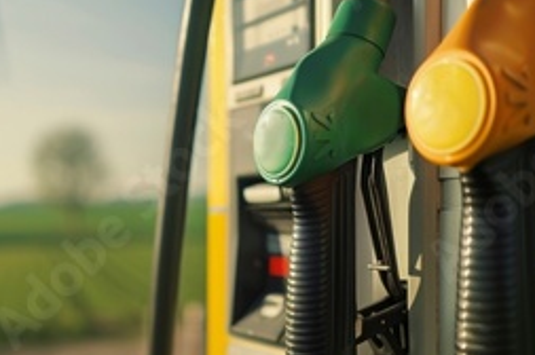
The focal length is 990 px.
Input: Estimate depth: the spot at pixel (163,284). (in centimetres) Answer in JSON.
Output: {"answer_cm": 116.3}
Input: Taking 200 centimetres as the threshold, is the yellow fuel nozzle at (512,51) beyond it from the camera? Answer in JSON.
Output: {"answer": false}
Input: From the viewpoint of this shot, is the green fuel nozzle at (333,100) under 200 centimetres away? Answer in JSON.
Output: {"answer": true}
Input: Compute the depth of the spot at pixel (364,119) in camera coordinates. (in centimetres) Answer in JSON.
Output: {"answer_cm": 85.2}
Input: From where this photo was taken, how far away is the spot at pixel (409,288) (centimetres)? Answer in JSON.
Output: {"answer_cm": 93.9}
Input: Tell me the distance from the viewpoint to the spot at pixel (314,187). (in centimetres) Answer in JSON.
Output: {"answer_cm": 85.7}
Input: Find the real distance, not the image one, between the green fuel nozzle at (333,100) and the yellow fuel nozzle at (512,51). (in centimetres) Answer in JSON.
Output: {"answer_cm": 16.2}
